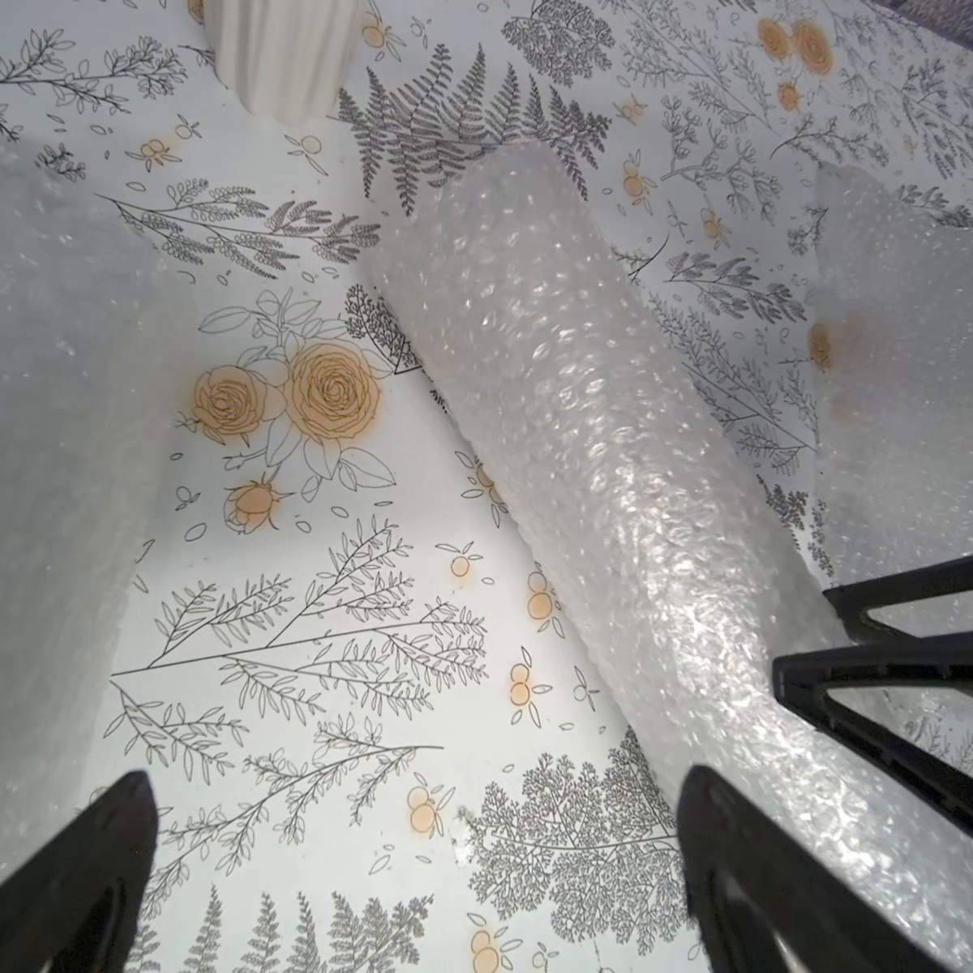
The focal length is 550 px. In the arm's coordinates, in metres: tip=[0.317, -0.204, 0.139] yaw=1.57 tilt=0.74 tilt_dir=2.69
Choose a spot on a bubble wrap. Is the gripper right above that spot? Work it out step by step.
Bubble wrap: pixel (653, 532)
Going straight down, the gripper lands at: (289, 686)
Gap right in the picture ~ 0.112 m
Gap up in the picture ~ 0.051 m
Picture right, in the arm's axes = (cos(yaw), sin(yaw)) = (cos(1.57), sin(1.57)) = (0.001, 1.000)
Picture up, in the arm's axes = (-sin(yaw), cos(yaw)) = (-1.000, 0.001)
Move = gap right * picture right + gap up * picture up = 0.112 * (0.001, 1.000) + 0.051 * (-1.000, 0.001) = (-0.051, 0.112) m
New position = tip + move = (0.317, -0.204) + (-0.051, 0.112) = (0.266, -0.092) m
Distance to move = sqrt((-0.051)**2 + 0.112**2) = 0.123 m
Lined up (within 0.02 m)? 0.123 >= 0.02, so no
